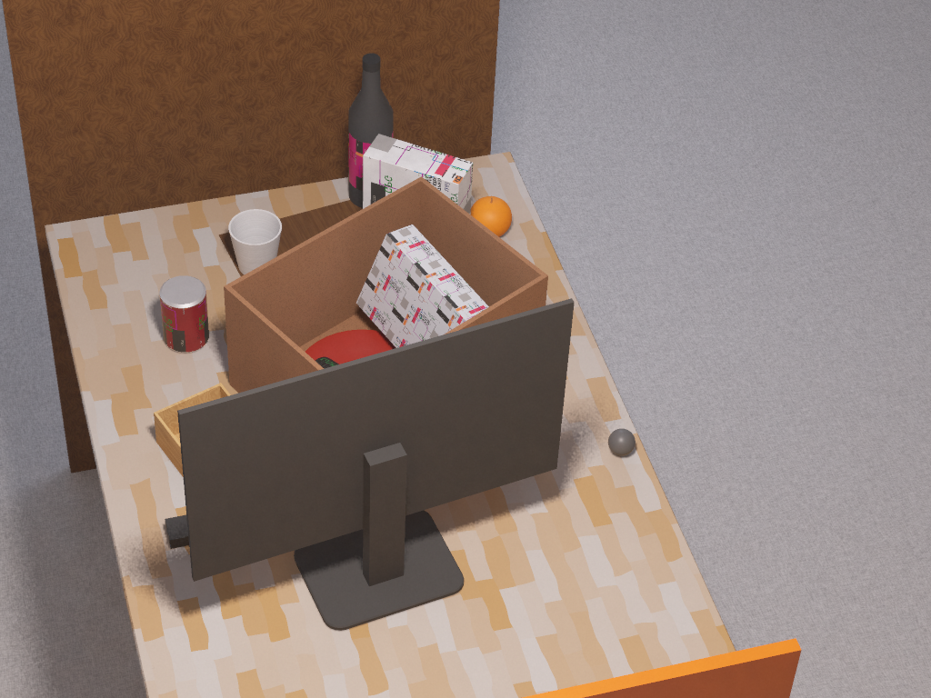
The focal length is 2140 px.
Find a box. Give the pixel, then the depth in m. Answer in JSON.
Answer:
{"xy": [415, 291], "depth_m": 3.353}

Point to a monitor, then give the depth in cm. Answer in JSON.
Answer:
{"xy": [374, 461], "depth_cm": 295.3}

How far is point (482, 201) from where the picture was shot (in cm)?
365.4

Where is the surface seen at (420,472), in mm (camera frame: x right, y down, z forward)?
(-64, 176, 3047)

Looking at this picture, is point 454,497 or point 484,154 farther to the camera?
point 484,154

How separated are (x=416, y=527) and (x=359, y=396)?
1.332 feet

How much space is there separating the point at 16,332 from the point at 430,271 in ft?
5.144

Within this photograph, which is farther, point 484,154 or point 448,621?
point 484,154

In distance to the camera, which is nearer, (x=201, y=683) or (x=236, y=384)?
(x=201, y=683)

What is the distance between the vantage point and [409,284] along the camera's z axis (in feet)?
11.021

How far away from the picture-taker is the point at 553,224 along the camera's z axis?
4.914 m

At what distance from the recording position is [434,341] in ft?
9.395

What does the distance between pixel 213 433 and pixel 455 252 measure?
0.785m

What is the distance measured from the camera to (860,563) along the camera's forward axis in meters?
4.254

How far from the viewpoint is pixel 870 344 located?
4683 mm

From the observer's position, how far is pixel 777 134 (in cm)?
516.6

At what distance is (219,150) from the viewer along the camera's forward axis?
3.844 meters

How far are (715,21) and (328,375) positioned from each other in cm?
290.7

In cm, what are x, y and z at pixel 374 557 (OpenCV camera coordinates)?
(-13.2, 30.2, 309.6)
